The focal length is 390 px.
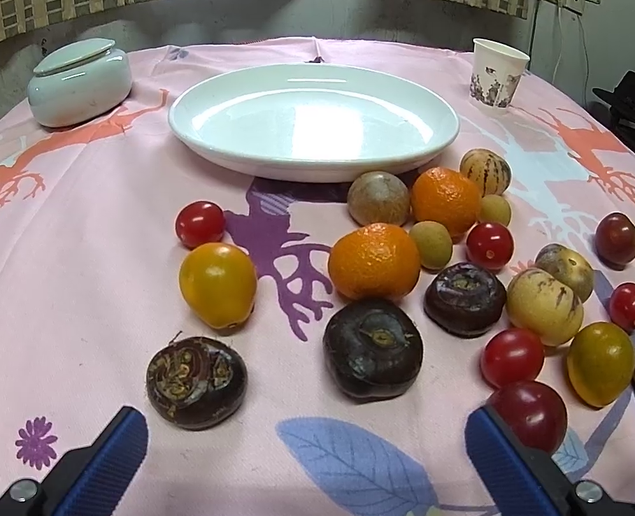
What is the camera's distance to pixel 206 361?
15.0 cm

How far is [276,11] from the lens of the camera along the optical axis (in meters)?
0.921

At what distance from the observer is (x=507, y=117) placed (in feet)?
1.368

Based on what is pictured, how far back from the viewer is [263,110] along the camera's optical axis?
37.0cm

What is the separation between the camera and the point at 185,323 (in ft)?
0.618

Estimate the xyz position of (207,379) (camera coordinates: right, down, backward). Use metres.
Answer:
(-0.043, 0.047, -0.145)

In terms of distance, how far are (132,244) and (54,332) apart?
0.076m

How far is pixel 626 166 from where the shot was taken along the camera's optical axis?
1.139 ft

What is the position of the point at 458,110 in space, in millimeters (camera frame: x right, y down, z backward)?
(164, -175, -415)

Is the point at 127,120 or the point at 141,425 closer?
the point at 141,425

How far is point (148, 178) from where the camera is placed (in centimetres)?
28.4

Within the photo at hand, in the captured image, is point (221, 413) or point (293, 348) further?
point (293, 348)

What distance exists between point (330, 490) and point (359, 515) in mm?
16

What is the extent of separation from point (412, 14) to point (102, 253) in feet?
3.586

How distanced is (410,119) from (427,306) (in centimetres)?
24.3

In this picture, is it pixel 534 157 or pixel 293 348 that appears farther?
pixel 534 157

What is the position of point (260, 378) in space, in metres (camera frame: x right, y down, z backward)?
(-0.026, 0.054, -0.170)

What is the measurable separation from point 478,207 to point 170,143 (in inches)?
10.24

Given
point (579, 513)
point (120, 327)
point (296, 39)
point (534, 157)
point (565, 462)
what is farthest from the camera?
point (296, 39)

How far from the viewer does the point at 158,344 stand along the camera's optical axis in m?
0.178

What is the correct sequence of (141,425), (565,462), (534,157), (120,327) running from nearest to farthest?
1. (141,425)
2. (565,462)
3. (120,327)
4. (534,157)

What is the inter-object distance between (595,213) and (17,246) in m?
0.469

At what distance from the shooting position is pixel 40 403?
0.146m
